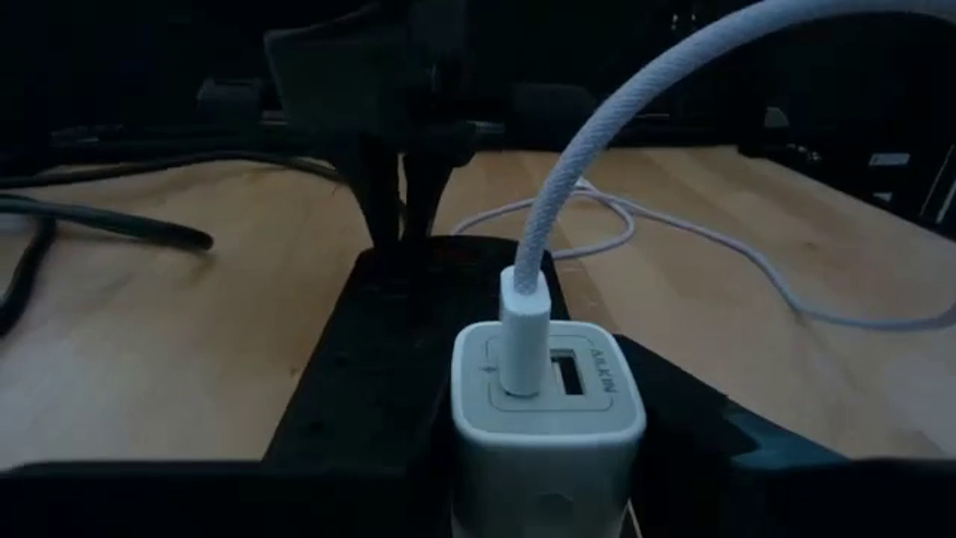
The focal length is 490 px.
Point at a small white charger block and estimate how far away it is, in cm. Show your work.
Position in the image: (548, 441)
Endpoints: (457, 429), (643, 429)
Size in pixels = 643 − 457 = 186 px
True size ≈ 2.9 cm
Distance = focal length × true size / size in pixels = 490 × 2.9 / 186 = 7.6 cm
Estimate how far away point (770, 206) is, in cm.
36.5
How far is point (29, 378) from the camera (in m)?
0.196
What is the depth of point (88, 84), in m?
0.524
